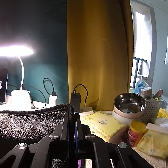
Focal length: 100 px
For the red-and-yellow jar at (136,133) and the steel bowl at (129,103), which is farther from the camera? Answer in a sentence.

Looking at the red-and-yellow jar at (136,133) and the steel bowl at (129,103), the one further back is the steel bowl.

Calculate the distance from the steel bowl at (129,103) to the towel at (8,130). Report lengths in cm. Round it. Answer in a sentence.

From the steel bowl at (129,103) to the towel at (8,130) it is 36 cm.

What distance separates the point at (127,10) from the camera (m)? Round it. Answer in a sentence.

In this image, the depth of the point at (127,10) is roughly 0.30 m.

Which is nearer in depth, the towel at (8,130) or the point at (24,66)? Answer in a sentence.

The nearer to the camera, of the towel at (8,130) and the point at (24,66), is the towel at (8,130).

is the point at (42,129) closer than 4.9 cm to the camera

No.

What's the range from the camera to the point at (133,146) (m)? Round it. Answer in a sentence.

Along the camera's viewing axis, the point at (133,146) is 0.25 m out.

